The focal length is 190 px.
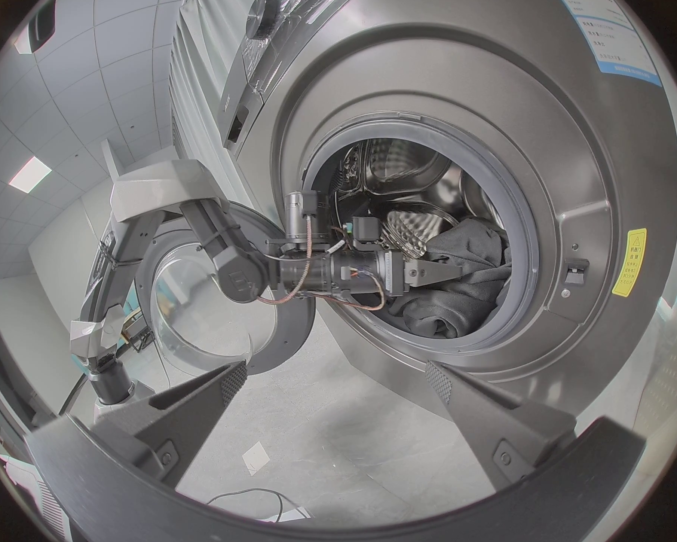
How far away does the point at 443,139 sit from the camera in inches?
4.59

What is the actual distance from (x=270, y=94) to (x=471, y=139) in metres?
0.23

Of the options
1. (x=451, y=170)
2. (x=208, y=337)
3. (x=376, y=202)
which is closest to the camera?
(x=451, y=170)

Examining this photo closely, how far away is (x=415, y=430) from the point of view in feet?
1.30

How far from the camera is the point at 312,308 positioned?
16.00 inches

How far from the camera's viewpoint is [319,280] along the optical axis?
217 millimetres

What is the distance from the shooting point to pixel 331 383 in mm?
639

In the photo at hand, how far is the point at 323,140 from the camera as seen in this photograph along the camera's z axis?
0.627 ft

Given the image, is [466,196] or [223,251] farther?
[466,196]

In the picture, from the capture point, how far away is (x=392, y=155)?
0.44 meters

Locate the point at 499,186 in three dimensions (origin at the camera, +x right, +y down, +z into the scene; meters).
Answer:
(0.116, -0.059, 0.108)

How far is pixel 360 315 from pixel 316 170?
0.918 ft

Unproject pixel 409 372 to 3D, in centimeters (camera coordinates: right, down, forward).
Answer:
(15.0, 21.5, 37.0)

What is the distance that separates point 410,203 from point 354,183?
0.17m

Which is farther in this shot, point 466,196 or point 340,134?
point 466,196

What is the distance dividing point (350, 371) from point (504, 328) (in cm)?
59.0

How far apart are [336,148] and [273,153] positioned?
135 millimetres

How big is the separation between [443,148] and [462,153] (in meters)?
0.01

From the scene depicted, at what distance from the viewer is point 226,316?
1.268ft

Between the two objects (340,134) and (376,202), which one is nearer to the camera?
(340,134)

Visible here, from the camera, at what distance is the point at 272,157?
0.880 feet

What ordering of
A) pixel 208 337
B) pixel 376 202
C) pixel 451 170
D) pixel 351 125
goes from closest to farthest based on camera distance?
pixel 351 125 → pixel 451 170 → pixel 208 337 → pixel 376 202

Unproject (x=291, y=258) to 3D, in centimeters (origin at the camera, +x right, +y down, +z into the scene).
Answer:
(-5.3, -1.5, 21.7)
